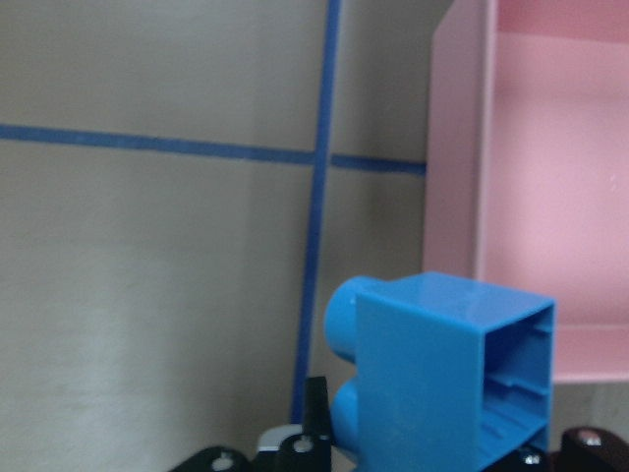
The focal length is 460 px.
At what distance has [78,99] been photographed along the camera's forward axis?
12.18 inches

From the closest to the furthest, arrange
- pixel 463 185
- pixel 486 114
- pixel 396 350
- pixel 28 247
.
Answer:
pixel 396 350, pixel 486 114, pixel 463 185, pixel 28 247

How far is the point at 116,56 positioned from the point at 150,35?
0.089 feet

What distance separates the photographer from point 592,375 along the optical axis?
0.875ft

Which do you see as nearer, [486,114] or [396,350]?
[396,350]

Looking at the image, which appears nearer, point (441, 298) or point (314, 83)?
point (441, 298)

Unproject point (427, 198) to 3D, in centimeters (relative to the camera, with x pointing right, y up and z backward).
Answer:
(7.6, 2.7, -33.6)

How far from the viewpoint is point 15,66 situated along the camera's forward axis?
30.4 centimetres

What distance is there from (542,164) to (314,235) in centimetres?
18.2

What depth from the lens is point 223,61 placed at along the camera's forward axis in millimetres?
320

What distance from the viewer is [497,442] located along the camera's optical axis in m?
0.117

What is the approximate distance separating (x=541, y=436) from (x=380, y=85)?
0.266 m

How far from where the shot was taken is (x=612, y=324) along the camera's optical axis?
0.365 metres

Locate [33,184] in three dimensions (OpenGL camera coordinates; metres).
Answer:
(-0.195, 0.034, -0.309)

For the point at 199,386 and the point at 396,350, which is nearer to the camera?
the point at 396,350

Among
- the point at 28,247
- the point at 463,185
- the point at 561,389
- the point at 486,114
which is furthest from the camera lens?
the point at 561,389

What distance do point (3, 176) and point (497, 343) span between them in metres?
0.324

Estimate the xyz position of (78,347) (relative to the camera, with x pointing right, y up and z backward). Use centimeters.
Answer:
(-16.9, -7.8, -31.7)

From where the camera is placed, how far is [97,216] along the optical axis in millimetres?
314

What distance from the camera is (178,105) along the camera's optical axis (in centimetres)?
31.8

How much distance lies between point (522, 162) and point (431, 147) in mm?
76

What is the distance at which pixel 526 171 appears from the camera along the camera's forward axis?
1.145 feet

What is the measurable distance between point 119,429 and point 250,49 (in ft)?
0.925
